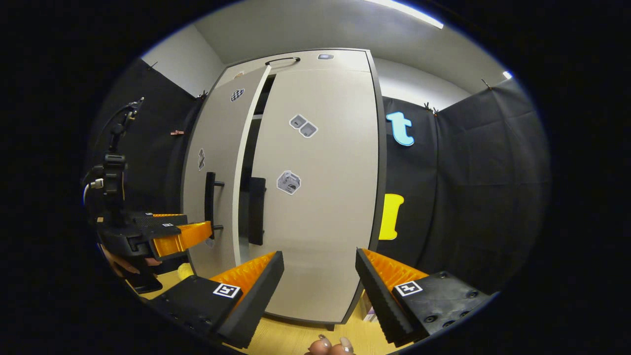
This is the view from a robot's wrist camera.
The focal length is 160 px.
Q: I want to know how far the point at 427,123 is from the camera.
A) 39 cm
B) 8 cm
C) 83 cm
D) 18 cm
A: C) 83 cm
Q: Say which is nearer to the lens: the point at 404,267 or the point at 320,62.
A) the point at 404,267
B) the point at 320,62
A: A) the point at 404,267
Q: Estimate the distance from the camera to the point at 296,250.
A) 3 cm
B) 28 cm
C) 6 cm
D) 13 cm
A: B) 28 cm
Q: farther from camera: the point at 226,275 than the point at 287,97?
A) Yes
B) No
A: B) No
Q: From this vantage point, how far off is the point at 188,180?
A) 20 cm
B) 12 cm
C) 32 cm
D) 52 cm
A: C) 32 cm
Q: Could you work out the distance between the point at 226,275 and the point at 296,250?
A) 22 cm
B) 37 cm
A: A) 22 cm
